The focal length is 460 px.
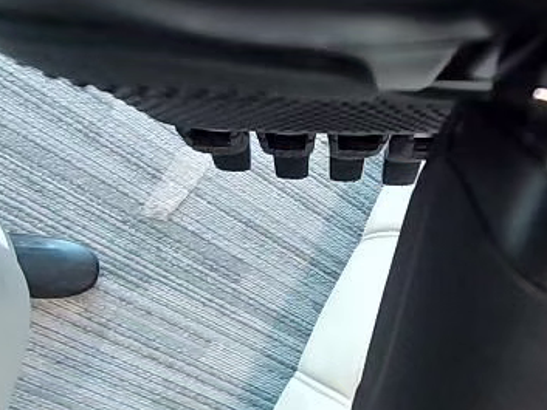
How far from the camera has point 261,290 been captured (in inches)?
27.18

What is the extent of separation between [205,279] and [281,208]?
0.507 ft

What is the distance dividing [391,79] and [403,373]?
0.122 ft

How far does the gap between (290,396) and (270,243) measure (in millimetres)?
240

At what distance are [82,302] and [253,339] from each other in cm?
23.1

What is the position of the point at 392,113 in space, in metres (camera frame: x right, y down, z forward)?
(0.018, -0.014, 0.069)

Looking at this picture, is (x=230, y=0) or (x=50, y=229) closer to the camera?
(x=230, y=0)

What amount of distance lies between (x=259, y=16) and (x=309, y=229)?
68.0 centimetres

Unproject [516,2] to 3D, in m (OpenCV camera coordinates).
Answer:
(0.023, -0.019, 0.042)

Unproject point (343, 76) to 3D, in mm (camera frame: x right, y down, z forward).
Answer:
(8, -15, 54)

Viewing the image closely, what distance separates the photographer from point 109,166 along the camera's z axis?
2.117 ft

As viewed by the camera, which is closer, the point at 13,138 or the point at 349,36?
the point at 349,36

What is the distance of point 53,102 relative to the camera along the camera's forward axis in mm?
631

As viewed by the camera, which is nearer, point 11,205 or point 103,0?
point 103,0

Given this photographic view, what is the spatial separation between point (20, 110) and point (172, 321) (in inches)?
12.71

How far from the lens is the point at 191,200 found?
673 millimetres

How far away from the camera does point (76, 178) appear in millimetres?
632

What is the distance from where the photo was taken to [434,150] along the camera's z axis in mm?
61

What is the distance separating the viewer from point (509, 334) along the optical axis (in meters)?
0.05

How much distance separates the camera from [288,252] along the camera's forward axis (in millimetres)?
709

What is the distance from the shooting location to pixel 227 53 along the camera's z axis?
0.173ft
